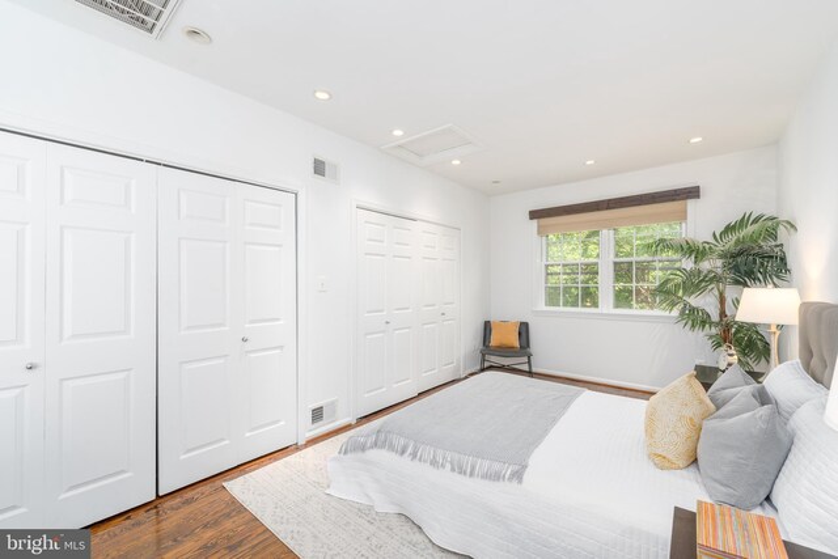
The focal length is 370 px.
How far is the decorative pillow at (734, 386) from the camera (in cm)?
184.1
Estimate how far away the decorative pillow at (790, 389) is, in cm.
165.7
